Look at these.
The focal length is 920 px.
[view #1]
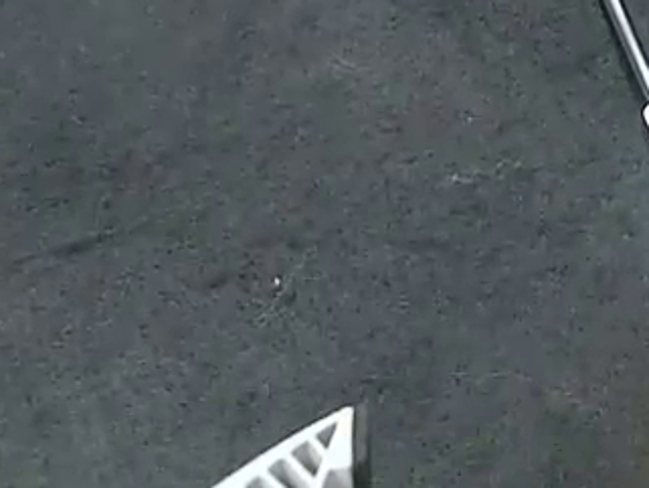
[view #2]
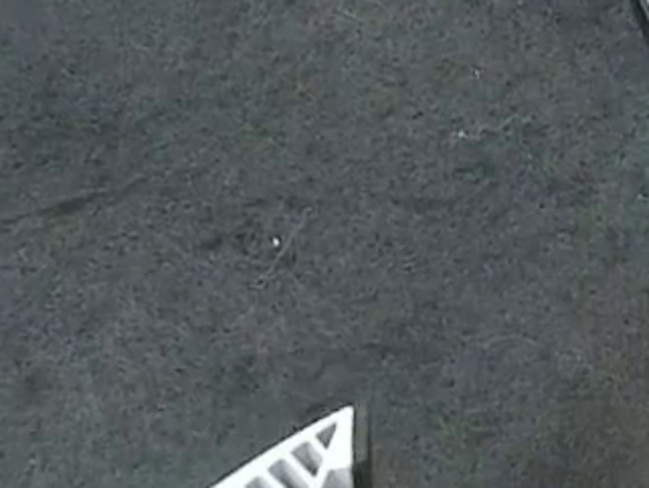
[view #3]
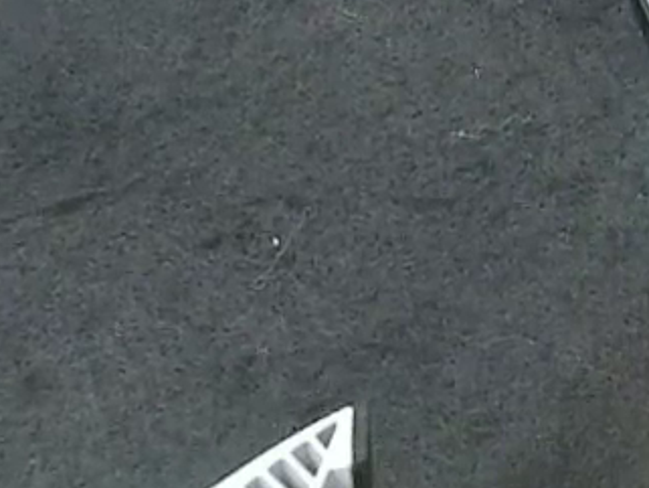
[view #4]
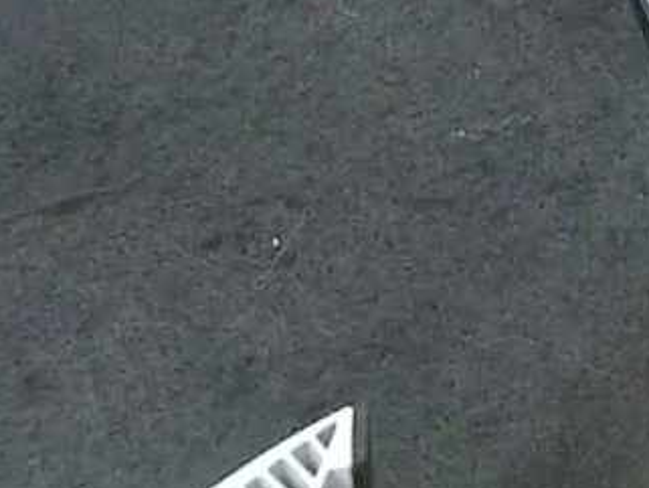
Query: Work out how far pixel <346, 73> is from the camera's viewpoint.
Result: Roughly 218 mm.
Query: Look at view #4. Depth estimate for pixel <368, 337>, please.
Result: Maybe 195 mm.
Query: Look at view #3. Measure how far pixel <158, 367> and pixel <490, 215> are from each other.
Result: Roughly 79 mm.
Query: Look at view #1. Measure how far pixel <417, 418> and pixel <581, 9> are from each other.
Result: Around 116 mm.
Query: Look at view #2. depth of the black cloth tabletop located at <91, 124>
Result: About 215 mm from the camera.
